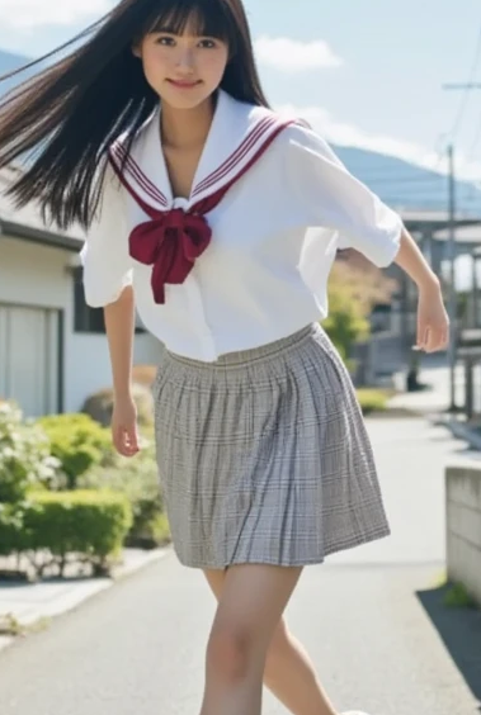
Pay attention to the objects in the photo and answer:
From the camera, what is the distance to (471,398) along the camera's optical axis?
174 feet

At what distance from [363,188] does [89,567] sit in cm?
950

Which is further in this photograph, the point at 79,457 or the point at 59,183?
the point at 79,457

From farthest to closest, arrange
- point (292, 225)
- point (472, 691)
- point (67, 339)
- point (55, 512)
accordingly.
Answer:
point (67, 339) > point (55, 512) > point (472, 691) > point (292, 225)

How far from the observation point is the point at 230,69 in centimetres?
359

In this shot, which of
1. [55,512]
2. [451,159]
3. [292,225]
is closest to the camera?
[292,225]

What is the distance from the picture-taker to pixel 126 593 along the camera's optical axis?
11.3 m

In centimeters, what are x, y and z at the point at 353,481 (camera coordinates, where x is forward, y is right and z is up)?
(347, 26, -29)

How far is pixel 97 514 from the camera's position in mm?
12043

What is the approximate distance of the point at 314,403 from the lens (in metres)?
3.37

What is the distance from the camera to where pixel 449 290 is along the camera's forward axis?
7408cm

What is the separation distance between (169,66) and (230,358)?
0.67 meters

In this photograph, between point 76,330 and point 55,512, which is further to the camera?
point 76,330

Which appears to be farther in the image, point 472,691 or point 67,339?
point 67,339

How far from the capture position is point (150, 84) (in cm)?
359

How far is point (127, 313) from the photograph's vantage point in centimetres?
382

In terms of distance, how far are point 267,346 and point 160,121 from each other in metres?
0.63

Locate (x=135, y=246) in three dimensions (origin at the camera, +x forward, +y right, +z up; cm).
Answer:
(337, -24, 25)

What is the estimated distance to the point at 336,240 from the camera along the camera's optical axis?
3557mm

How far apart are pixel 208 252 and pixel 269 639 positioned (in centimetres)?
86

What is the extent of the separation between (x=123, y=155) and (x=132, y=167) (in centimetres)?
6

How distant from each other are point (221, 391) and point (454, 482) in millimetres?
8137

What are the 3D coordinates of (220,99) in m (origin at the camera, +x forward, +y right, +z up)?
(3.52, -0.05, 0.60)
